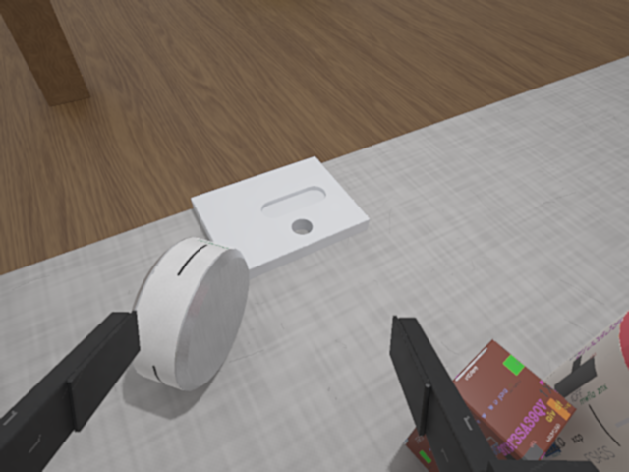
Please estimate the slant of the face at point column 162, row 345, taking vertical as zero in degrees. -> around 37 deg
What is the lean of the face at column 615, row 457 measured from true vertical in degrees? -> around 0 deg
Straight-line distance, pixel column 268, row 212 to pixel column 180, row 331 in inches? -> around 6.4 inches
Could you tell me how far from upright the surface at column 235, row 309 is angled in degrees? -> around 0 deg
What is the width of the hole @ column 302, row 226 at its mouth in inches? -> around 0.7 inches
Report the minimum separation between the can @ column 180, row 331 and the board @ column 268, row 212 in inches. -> around 0.5 inches
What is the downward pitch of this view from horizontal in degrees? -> around 50 deg
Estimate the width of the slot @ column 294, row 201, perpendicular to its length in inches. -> around 0.8 inches
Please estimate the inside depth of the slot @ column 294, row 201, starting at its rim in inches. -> around 0.2 inches
